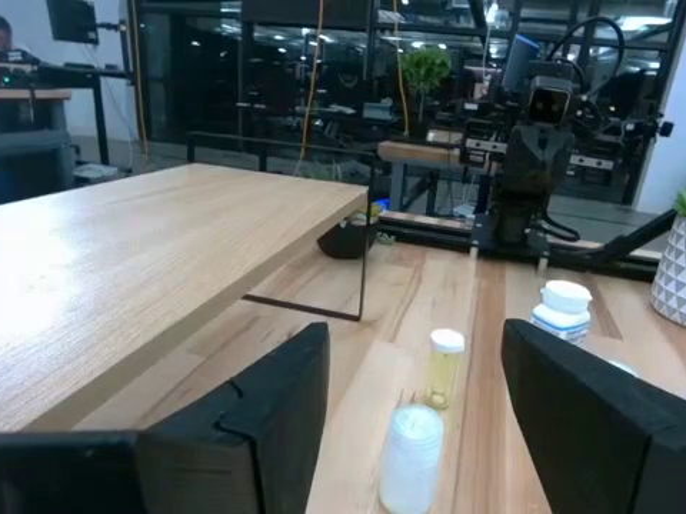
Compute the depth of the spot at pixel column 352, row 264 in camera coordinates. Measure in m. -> about 0.666 m
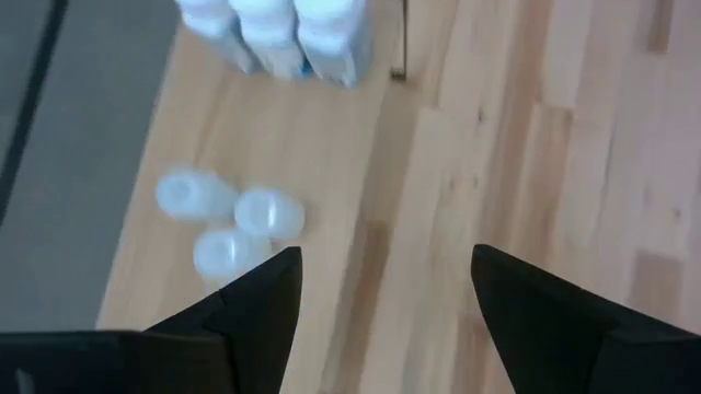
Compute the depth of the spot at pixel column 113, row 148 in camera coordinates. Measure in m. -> about 1.358 m
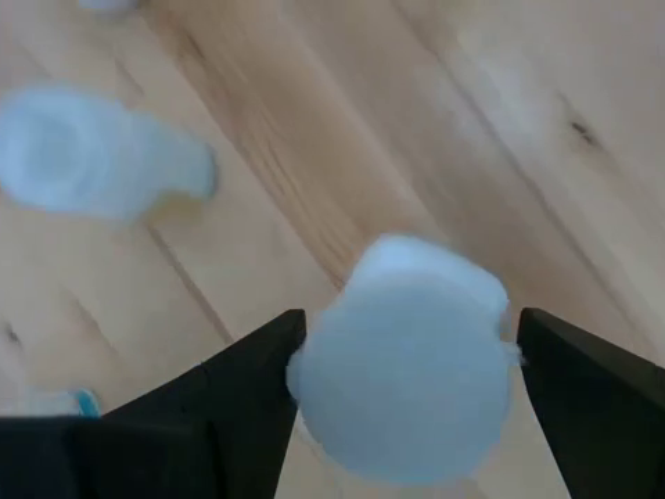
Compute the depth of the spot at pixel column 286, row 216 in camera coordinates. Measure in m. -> about 0.168 m
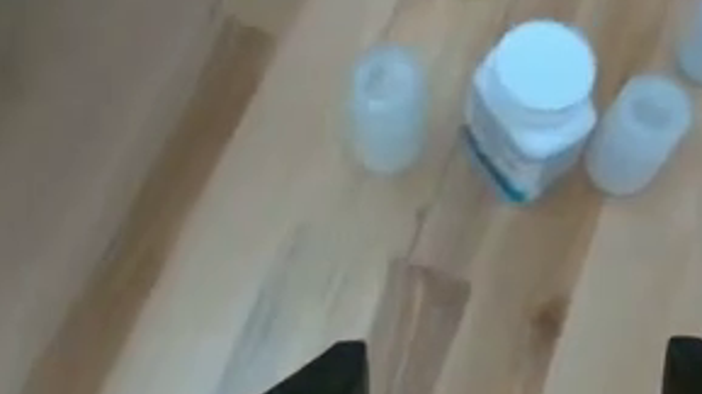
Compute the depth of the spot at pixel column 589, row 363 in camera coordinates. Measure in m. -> about 0.335 m
